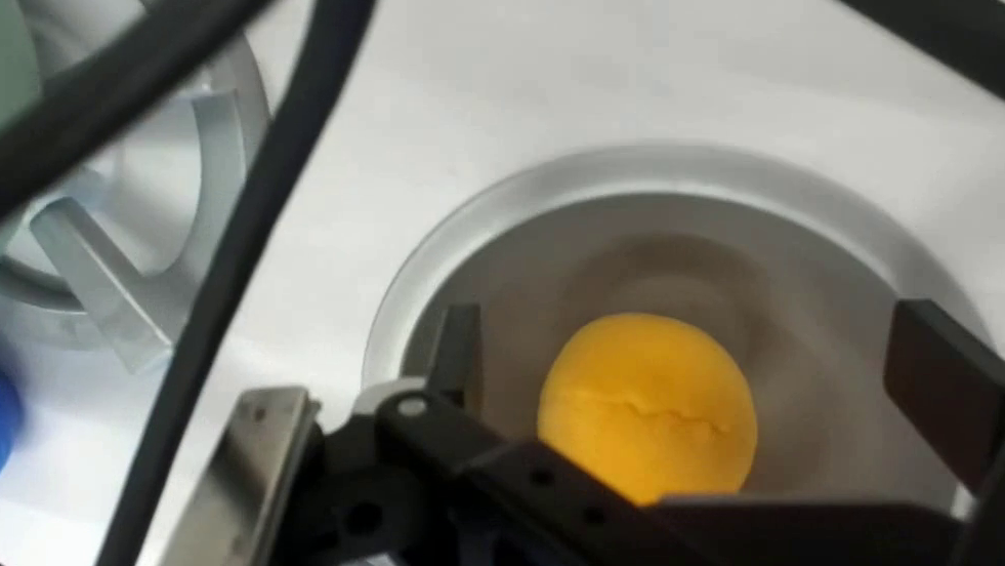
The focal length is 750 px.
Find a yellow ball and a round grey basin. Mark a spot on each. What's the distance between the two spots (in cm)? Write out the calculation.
Yellow ball: at (644, 406), depth ~ 19.2 cm
Round grey basin: at (676, 168), depth ~ 17.5 cm
Offset in the image plane ~ 5.9 cm
Depth offset = 19.2 - 17.5 = 1.7 cm
Total distance = sqrt(offset in the image plane**2 + depth offset**2) = sqrt(5.9**2 + 1.7**2) = 6.1 cm
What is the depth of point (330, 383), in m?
0.220
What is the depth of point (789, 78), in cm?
16.4
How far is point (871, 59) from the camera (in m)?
0.160
